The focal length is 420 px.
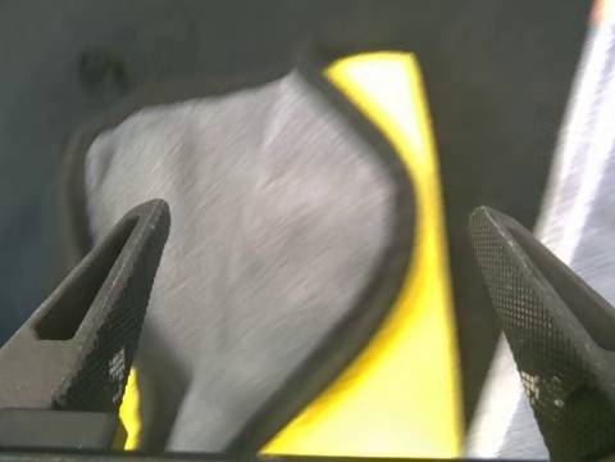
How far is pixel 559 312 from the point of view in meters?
0.088

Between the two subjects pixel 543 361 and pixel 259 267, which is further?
pixel 259 267

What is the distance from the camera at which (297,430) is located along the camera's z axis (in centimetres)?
14.9

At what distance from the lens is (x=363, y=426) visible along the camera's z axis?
147mm

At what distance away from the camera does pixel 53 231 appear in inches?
7.84

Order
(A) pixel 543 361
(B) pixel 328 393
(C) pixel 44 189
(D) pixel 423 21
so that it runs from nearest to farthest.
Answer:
1. (A) pixel 543 361
2. (B) pixel 328 393
3. (D) pixel 423 21
4. (C) pixel 44 189

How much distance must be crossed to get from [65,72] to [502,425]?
0.839 feet

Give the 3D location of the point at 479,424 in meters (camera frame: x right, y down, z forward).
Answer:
(0.060, 0.067, 0.146)

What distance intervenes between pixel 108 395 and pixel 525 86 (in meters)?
0.174

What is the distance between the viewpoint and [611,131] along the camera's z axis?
0.505 ft

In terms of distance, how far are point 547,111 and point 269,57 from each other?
0.116 metres

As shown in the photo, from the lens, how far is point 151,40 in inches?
8.04

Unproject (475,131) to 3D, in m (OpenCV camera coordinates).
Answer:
(0.065, -0.039, 0.166)

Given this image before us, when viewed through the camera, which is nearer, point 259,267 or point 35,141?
point 259,267

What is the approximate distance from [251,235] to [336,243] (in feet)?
0.111

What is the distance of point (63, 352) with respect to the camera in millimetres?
72

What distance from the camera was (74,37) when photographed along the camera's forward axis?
0.215 m

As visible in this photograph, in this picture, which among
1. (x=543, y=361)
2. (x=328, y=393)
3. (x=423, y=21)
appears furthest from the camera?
(x=423, y=21)

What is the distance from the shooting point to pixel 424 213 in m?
0.154

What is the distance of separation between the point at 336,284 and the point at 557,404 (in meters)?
0.082

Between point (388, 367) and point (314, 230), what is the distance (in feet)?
0.186

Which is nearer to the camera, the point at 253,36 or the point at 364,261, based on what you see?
the point at 364,261

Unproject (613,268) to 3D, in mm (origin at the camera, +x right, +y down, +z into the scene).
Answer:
(104, 13, 146)
